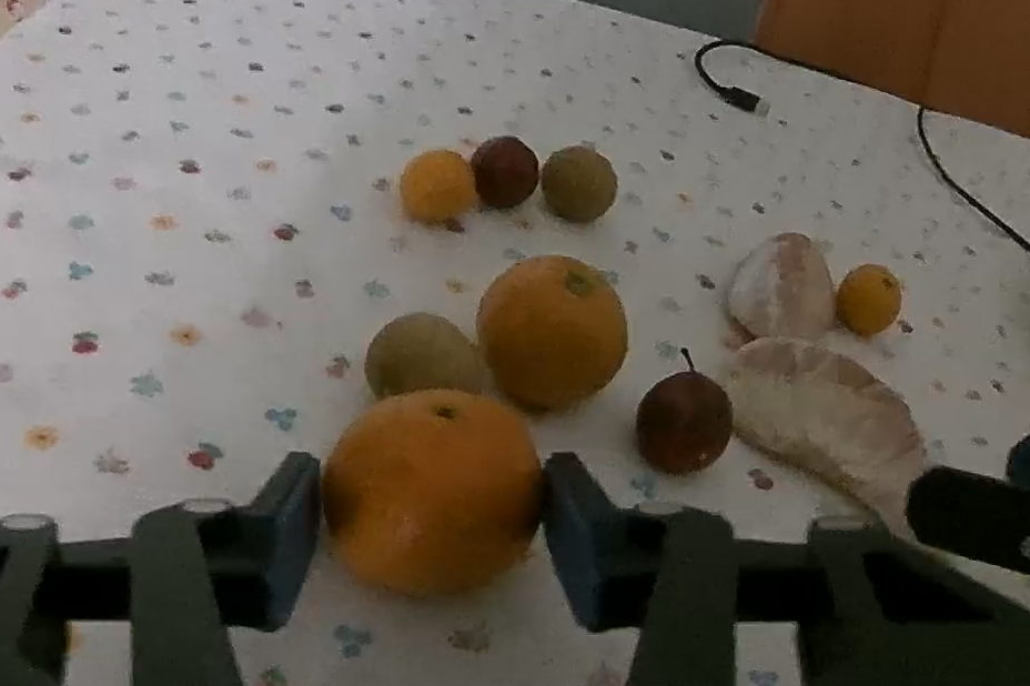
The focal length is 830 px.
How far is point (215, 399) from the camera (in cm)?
19.3
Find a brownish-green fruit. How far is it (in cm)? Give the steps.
Position in the image: (577, 179)
Edges: (578, 147), (578, 222)
Span in the image = 222 - 147 = 75 px
Actual span ≈ 2.7 cm
Depth = focal length · actual span / span in the image = 830 · 2.7 / 75 = 29.9 cm
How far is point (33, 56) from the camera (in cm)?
30.8
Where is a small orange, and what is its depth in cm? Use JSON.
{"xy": [867, 299], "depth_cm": 27.3}
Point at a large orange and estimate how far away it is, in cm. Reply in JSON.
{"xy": [435, 478], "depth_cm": 13.7}
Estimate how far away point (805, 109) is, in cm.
46.9
